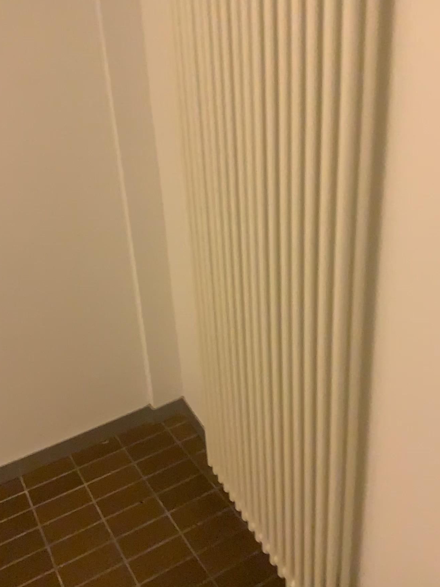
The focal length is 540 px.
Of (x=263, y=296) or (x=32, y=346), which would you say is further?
(x=32, y=346)

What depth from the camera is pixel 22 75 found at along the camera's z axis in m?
1.71

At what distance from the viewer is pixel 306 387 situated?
1158 millimetres

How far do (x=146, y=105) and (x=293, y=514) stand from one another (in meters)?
1.43

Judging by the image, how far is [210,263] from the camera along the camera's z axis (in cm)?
150

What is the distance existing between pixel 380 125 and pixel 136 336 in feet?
5.20

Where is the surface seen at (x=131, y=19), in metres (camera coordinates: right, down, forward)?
(-0.29, -0.91, 1.77)

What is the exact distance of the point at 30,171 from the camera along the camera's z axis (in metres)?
1.83

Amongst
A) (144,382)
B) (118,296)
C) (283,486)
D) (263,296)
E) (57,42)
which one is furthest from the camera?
(144,382)

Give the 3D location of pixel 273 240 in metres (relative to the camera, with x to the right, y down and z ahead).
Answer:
(0.11, -0.11, 1.15)

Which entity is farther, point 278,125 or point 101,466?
point 101,466

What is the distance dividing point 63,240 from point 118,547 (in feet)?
3.58

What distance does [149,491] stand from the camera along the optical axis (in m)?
2.06

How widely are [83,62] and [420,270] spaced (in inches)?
55.6

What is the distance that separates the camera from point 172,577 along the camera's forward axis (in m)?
1.73

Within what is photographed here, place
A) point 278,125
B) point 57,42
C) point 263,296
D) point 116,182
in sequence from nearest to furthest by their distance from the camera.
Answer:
point 278,125 → point 263,296 → point 57,42 → point 116,182

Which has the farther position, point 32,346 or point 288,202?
point 32,346

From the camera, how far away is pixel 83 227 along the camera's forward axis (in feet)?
6.59

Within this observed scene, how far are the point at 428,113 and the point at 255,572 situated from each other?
4.87 feet

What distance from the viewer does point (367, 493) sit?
3.89 ft

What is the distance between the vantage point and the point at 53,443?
7.39ft

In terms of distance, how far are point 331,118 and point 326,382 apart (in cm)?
51

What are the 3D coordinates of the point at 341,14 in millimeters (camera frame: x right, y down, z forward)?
(183, -417, 805)
